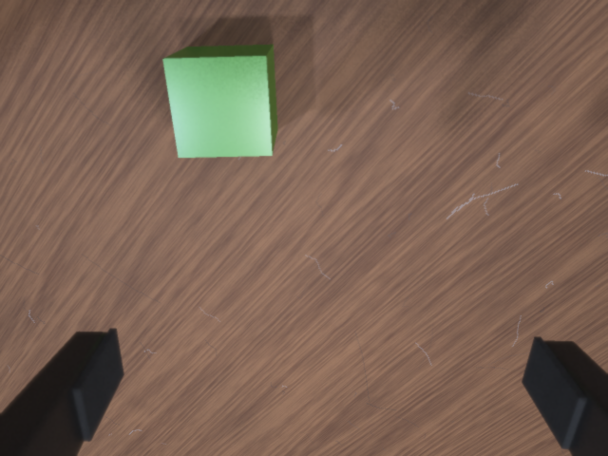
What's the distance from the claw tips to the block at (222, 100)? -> Around 3.7 in
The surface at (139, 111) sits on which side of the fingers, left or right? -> Left
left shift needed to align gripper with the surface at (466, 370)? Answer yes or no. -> No
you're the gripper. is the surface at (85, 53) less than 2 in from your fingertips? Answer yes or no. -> No
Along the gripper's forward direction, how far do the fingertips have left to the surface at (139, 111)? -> Around 4.4 in
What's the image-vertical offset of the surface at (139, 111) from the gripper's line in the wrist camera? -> 1.3 in up
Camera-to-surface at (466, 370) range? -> Around 10.1 in
